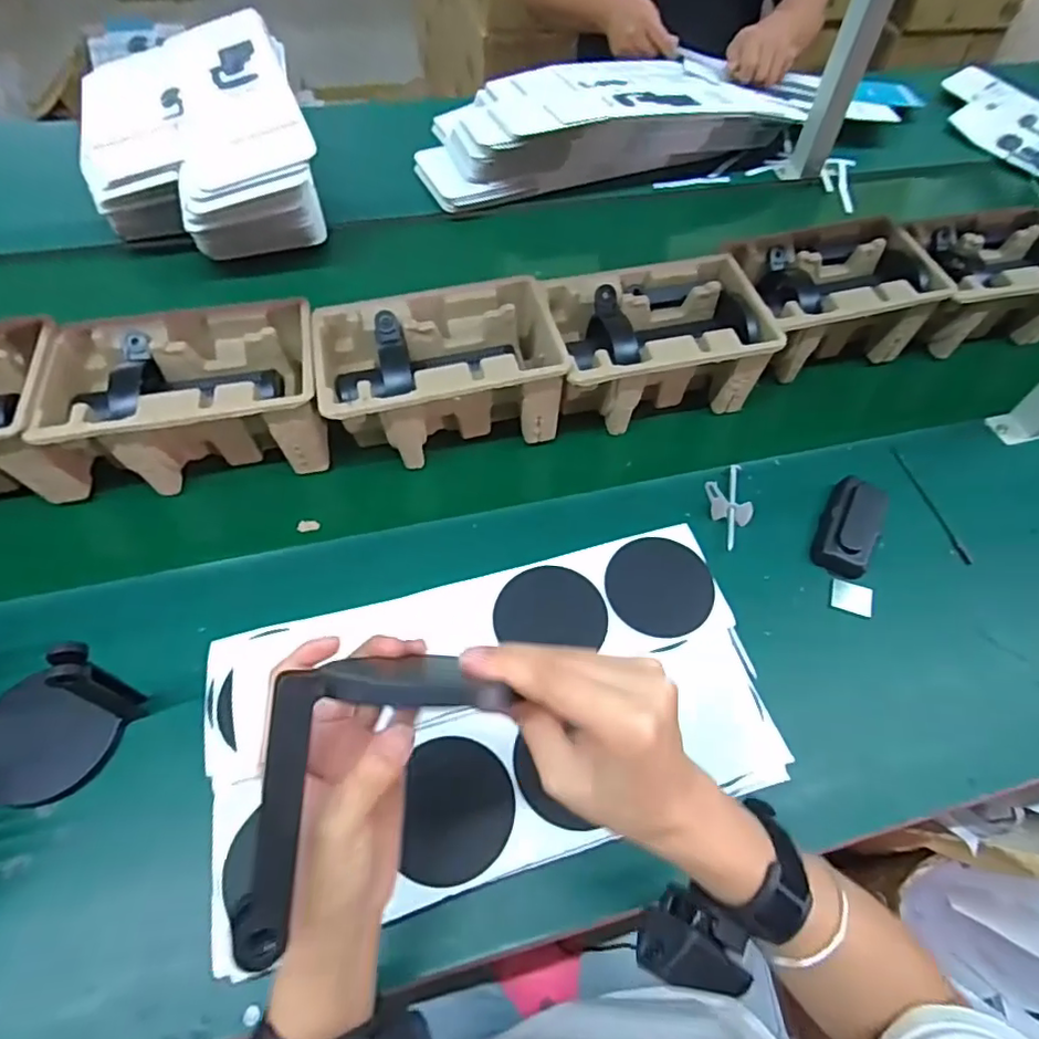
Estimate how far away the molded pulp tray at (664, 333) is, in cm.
65.4
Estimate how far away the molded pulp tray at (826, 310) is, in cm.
71.2
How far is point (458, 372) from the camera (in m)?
0.559
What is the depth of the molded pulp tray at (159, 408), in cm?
57.9
